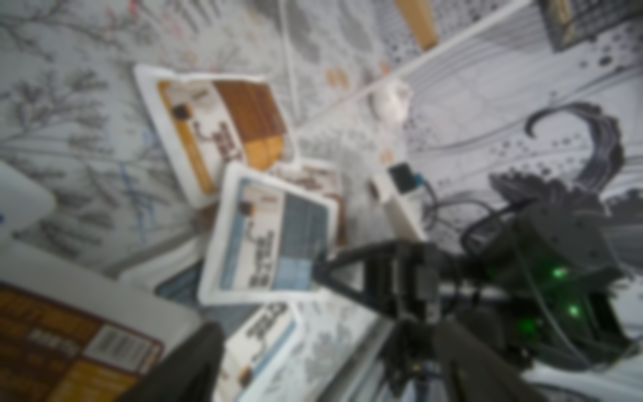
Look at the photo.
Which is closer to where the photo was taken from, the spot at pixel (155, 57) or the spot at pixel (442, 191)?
the spot at pixel (155, 57)
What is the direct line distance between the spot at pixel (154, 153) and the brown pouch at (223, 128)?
4.9 centimetres
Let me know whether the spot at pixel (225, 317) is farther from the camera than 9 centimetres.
yes
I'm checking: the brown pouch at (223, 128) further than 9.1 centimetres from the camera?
yes
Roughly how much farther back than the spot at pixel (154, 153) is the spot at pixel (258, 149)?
3.9 centimetres
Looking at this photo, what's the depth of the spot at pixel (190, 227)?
16.9 centimetres
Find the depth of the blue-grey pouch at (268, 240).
18.7 centimetres
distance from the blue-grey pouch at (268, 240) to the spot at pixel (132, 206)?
9.1 centimetres
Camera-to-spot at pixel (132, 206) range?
14.4 centimetres
